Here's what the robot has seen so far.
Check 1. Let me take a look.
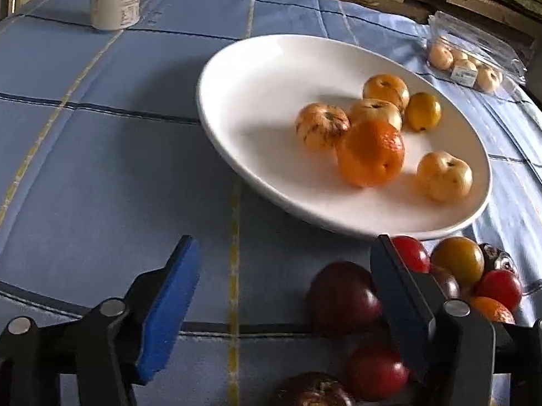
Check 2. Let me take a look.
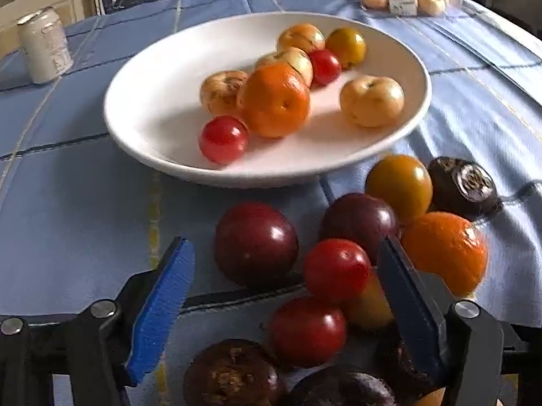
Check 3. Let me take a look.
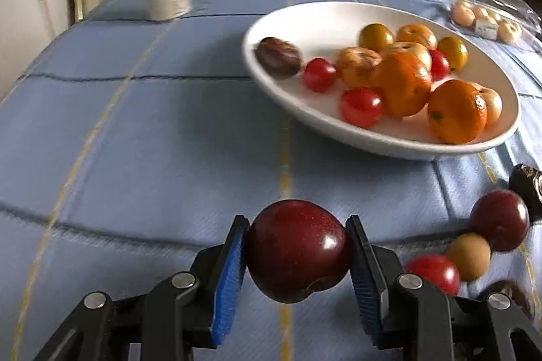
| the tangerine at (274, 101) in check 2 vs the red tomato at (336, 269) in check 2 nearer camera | red tomato |
